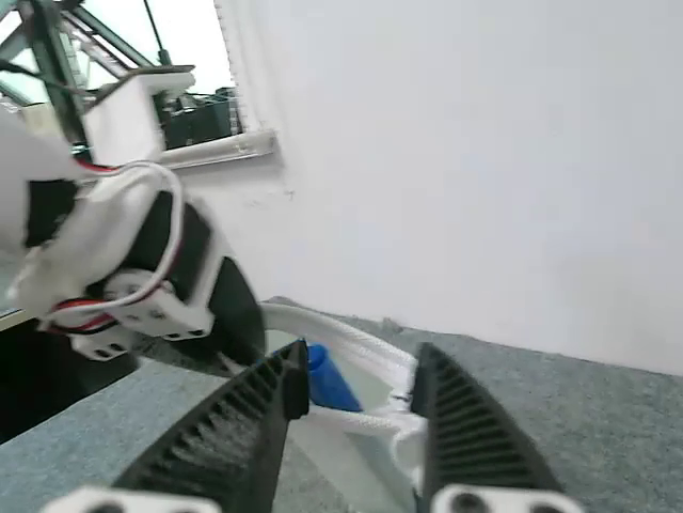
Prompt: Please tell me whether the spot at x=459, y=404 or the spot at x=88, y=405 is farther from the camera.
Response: The spot at x=88, y=405

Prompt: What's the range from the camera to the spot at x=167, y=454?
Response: 8.3cm

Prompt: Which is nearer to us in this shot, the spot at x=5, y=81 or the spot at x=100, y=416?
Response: The spot at x=100, y=416

